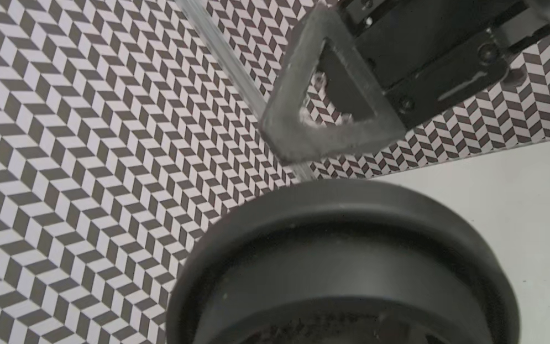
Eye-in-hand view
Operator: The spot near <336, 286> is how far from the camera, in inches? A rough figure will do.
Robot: 3 inches
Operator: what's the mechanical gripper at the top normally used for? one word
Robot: Grasping
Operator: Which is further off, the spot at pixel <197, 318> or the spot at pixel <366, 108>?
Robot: The spot at pixel <366, 108>
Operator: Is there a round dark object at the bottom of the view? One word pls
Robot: Yes
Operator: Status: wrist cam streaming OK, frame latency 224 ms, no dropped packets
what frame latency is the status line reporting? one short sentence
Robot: The reported frame latency is 224 ms.
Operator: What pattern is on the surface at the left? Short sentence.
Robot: It has a zigzag pattern of dark and light slanted blocks.
